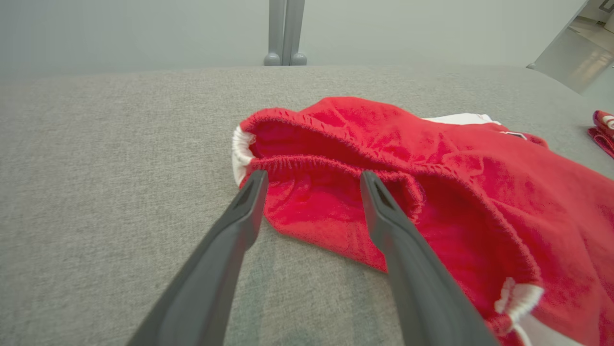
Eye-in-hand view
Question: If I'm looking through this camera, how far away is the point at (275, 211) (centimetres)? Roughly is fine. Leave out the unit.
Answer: 14

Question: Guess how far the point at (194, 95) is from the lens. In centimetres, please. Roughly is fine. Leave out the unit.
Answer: 22

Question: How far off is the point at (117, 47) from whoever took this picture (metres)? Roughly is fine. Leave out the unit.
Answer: 0.45

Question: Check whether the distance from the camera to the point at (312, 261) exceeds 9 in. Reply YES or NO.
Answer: NO

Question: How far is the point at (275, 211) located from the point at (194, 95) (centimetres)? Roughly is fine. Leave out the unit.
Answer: 15

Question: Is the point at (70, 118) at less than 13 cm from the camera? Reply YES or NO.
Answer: NO

